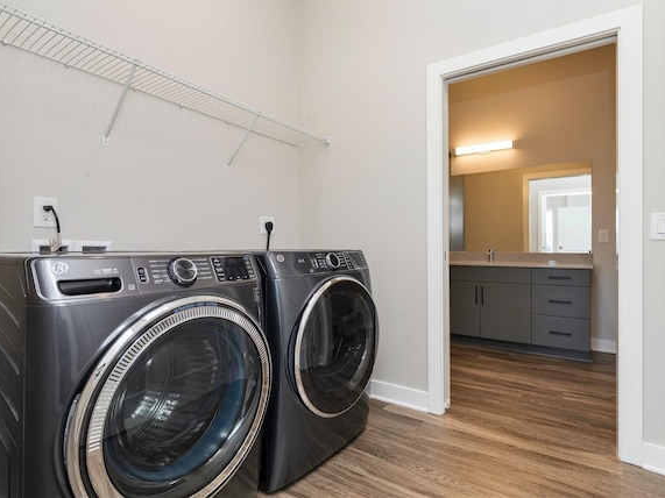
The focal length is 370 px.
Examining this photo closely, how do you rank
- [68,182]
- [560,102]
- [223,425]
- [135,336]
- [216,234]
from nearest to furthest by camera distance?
1. [135,336]
2. [223,425]
3. [68,182]
4. [216,234]
5. [560,102]

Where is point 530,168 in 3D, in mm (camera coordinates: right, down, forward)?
(1960, -800, 3574)

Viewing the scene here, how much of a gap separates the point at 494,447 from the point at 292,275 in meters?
1.25

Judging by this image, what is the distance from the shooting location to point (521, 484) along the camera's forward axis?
1.41 meters

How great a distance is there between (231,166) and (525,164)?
2911 millimetres

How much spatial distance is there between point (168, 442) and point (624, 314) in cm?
180

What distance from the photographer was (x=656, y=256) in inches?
57.8

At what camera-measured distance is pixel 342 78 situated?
242cm

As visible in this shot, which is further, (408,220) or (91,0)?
(408,220)

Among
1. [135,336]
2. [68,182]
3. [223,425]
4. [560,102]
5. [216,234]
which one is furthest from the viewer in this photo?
[560,102]

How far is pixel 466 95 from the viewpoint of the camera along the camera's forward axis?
3872 millimetres

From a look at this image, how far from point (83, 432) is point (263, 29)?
2.40 metres

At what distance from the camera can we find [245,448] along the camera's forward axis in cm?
122

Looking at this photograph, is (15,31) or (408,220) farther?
(408,220)

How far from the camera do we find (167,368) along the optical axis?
3.42 feet

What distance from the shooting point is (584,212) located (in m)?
3.32

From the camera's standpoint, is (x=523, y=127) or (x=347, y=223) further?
(x=523, y=127)

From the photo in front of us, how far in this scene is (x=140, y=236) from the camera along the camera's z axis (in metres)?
1.74

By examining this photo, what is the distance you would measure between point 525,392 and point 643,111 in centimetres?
172

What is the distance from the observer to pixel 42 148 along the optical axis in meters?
1.44

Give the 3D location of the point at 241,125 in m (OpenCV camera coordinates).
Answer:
(-0.55, -0.75, 2.23)

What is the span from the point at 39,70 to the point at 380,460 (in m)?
2.10

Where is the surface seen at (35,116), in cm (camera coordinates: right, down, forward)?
(-113, -51, 143)
